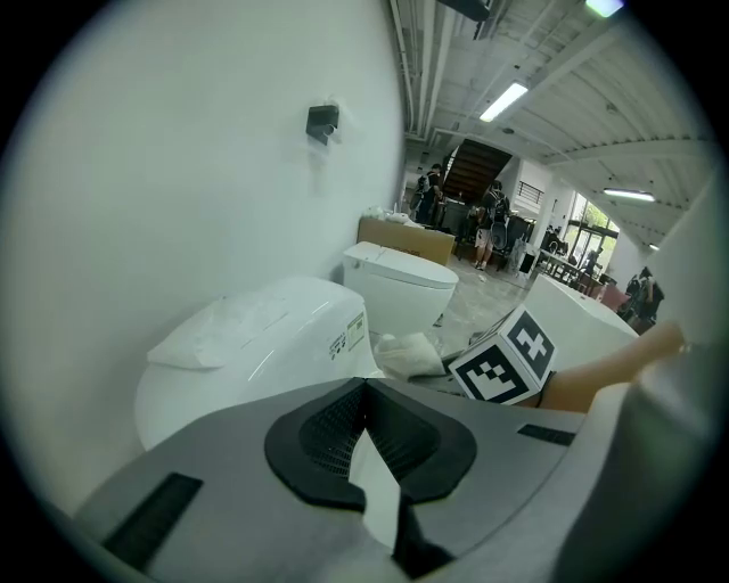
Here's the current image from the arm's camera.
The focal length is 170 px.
### How distant is the toilet at (x=262, y=353) from the cloth at (x=412, y=353) (cm)?
approximately 20.0cm

### From this vantage point, how far off is the cloth at (x=412, y=353) (cm)?
approximately 24.5cm

### Where along the depth axis is the spot at pixel (x=344, y=321), counting from the camera (cm)?
approximately 28.3cm

### I'd like the distance from the camera to the toilet at (x=262, y=353). (in cm)
approximately 14.8cm

### Depth check: is the spot at pixel (x=451, y=155) in front of the spot at pixel (x=293, y=262) from the camera's point of view? (yes/no)
no

### Is the spot at pixel (x=209, y=329) more remote from the camera than the spot at pixel (x=427, y=195)? (yes/no)
no

### Is the spot at pixel (x=333, y=261) nearer to the point the photo was taken from than the spot at pixel (x=460, y=240)? (yes/no)
yes

